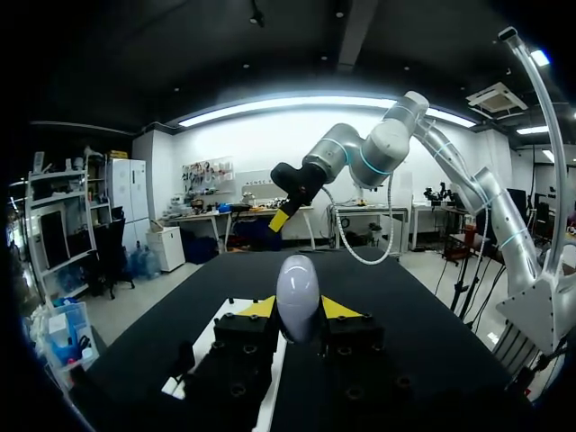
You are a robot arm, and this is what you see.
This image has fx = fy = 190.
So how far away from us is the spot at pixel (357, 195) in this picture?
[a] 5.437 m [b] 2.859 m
b
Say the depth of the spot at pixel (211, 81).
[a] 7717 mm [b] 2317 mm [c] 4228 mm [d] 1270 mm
b
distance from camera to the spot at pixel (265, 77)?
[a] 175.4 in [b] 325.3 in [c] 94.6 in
c
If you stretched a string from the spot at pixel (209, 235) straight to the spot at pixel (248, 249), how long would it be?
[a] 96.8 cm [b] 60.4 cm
a
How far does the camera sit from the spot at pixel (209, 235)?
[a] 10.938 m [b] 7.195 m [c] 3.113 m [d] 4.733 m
c
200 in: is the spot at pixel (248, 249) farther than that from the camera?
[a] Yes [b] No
b
